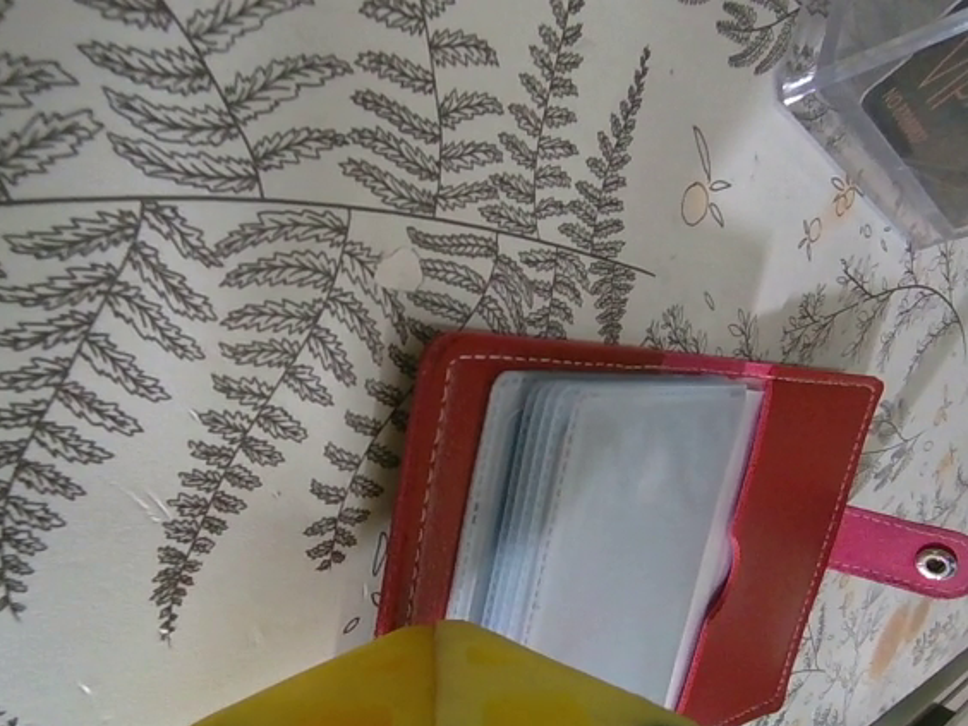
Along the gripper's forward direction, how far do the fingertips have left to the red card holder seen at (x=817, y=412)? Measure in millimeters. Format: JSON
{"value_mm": 79}
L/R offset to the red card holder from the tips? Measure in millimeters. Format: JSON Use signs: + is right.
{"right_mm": 96}
